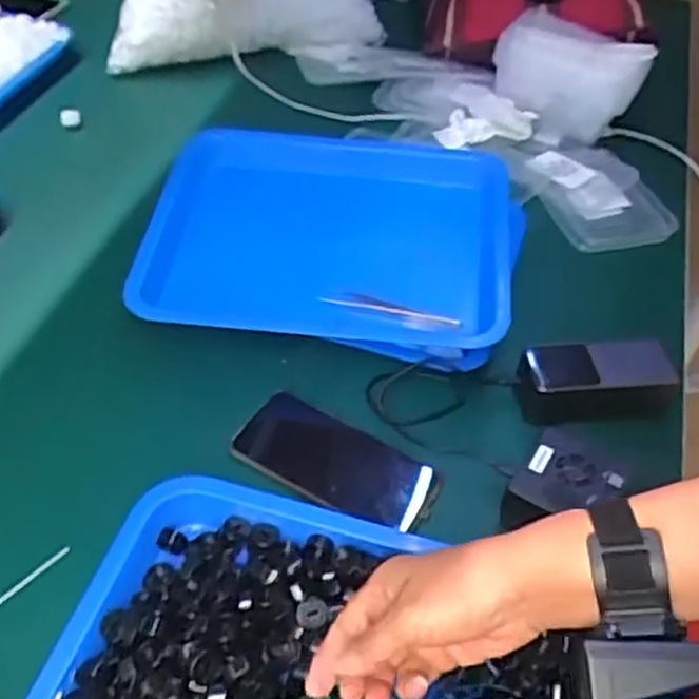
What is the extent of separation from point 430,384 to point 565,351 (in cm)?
12.1

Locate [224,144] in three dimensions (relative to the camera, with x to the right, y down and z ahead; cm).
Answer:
(-12.7, -20.8, 79.0)

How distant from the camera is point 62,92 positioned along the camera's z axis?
34.62 inches

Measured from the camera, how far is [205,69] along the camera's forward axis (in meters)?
0.987

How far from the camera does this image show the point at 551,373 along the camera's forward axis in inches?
26.07

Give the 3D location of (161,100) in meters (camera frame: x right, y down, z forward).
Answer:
(-0.234, -0.310, 0.969)

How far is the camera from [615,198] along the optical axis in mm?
874

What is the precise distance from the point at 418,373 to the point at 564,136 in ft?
1.339

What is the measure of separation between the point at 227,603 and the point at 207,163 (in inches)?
17.64

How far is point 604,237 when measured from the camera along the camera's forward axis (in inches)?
33.28

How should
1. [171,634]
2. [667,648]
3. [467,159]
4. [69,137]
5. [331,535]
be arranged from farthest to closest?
1. [69,137]
2. [467,159]
3. [331,535]
4. [171,634]
5. [667,648]

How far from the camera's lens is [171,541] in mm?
575

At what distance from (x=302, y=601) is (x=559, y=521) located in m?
0.197

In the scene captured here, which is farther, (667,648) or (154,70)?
(154,70)

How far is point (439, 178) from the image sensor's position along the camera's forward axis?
2.590 ft

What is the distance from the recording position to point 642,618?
1.302 feet

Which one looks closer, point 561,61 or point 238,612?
point 238,612

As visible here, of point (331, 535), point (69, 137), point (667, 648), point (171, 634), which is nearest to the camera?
point (667, 648)

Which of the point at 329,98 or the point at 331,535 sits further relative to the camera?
the point at 329,98

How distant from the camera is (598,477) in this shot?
1.957 ft

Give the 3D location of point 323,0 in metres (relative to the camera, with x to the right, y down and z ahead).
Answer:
(-0.036, -0.478, 1.062)

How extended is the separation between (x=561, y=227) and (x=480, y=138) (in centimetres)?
14.3

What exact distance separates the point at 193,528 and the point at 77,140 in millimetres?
525
